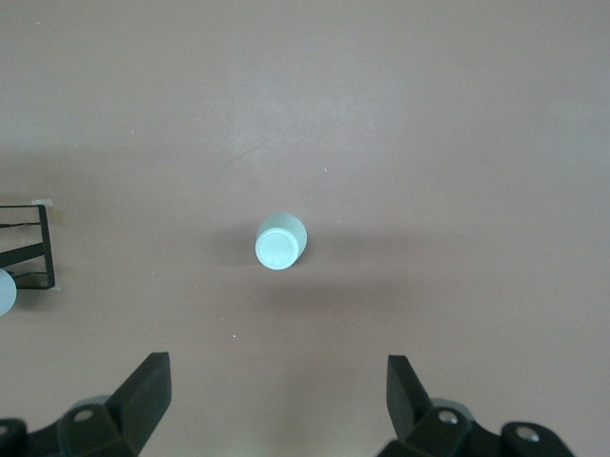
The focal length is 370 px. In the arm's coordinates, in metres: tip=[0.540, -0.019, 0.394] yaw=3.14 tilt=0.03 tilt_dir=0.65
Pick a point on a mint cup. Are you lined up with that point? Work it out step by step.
Mint cup: at (280, 242)
Spot straight below the gripper: (303, 237)
Gap right in the image: about -0.028 m
Gap up in the image: about 0.002 m
Image right, in the arm's axes = (cos(yaw), sin(yaw)) = (cos(3.14), sin(3.14)) = (-1.000, 0.002)
Image up, in the arm's axes = (-sin(yaw), cos(yaw)) = (-0.002, -1.000)
Move = gap right * image right + gap up * image up = -0.028 * (-1.000, 0.002) + 0.002 * (-0.002, -1.000) = (0.028, -0.002) m
New position = tip + move = (0.540, -0.019) + (0.028, -0.002) = (0.568, -0.021) m
Length of the move = sqrt(0.028^2 + (-0.002)^2) = 0.028 m
Lined up (within 0.02 m)? 0.028 >= 0.02, so no
